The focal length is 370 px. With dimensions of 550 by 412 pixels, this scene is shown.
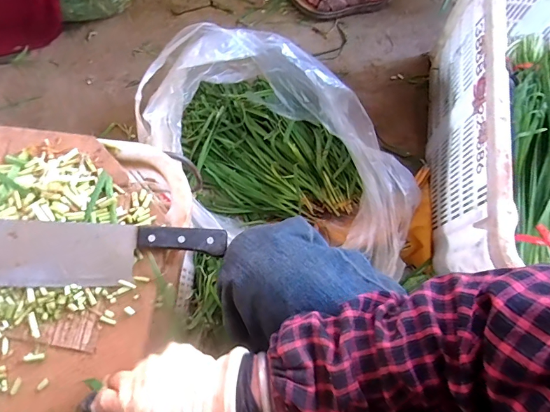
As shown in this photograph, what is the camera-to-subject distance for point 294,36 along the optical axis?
3.151ft

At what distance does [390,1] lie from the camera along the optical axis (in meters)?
0.963

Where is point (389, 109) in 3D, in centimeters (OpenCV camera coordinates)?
(27.6, -23.3, 89.1)

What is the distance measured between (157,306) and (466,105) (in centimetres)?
58.7

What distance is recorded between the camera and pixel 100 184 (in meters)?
0.436

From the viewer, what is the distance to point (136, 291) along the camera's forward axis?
0.409m

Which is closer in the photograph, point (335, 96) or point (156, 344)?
point (156, 344)

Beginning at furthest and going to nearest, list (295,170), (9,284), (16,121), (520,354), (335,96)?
1. (16,121)
2. (295,170)
3. (335,96)
4. (9,284)
5. (520,354)

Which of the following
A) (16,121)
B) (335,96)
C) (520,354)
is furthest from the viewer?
(16,121)

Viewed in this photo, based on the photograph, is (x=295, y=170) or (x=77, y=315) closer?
(x=77, y=315)

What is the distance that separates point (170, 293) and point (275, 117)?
51.0 cm

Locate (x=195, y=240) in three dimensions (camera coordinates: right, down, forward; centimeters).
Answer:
(-9.0, 3.9, 42.1)

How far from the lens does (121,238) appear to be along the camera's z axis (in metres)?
0.410

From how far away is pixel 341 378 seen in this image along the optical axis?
28.8 centimetres

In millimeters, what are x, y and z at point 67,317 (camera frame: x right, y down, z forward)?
(-221, 119, 396)

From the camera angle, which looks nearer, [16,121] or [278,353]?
[278,353]

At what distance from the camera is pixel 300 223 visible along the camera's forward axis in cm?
40.5

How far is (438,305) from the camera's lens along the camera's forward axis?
31.5 cm

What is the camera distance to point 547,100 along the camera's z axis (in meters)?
0.663

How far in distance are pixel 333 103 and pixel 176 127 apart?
30.8 centimetres

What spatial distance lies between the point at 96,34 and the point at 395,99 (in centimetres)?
75.9

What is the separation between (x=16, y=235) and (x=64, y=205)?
5.5 centimetres

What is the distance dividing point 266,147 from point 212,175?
0.134m
